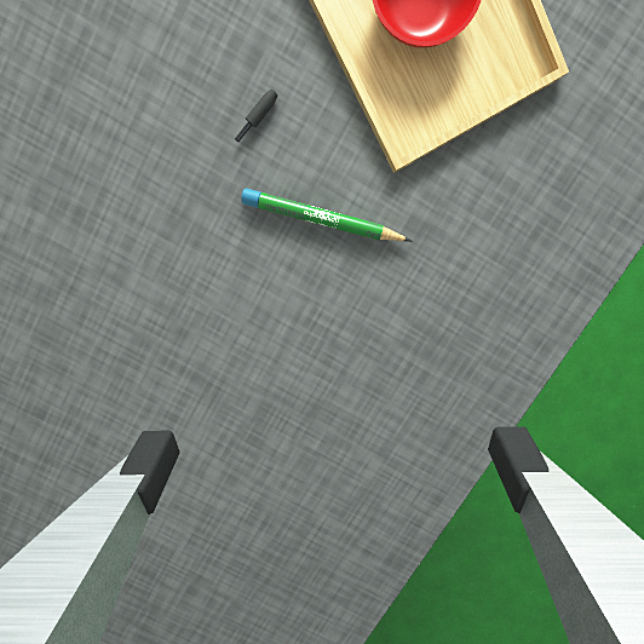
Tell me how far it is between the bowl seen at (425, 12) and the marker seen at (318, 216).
17.5 centimeters
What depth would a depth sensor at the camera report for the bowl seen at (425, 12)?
29.0 centimeters
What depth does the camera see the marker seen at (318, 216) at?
30.9 centimeters
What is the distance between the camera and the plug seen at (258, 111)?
30.0 centimeters
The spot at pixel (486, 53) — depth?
29.8 centimeters
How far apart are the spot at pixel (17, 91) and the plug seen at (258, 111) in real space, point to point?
20.0 centimeters
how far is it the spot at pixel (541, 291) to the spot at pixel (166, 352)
34.5 centimeters
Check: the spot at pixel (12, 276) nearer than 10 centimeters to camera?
no
